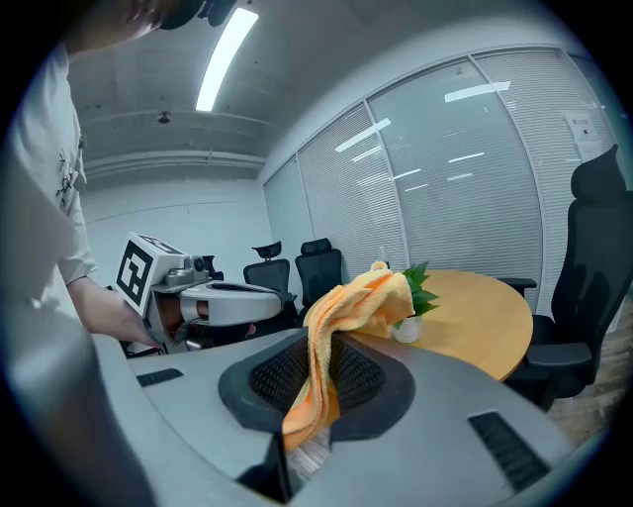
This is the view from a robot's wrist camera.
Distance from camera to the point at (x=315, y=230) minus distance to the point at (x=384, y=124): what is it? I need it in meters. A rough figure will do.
About 0.9 metres further away.
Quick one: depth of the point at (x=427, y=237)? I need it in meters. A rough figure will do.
Around 1.0 metres.
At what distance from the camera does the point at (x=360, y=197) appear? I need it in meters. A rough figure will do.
The camera is 1.4 metres from the point at (x=360, y=197).
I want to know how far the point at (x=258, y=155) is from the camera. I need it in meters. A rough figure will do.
About 2.8 metres from the camera.
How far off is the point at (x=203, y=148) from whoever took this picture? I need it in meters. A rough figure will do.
It's 2.2 metres away.
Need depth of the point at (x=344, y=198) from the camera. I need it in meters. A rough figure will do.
Its depth is about 1.5 metres.
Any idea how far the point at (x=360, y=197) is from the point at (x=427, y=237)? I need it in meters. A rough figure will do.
About 0.7 metres.
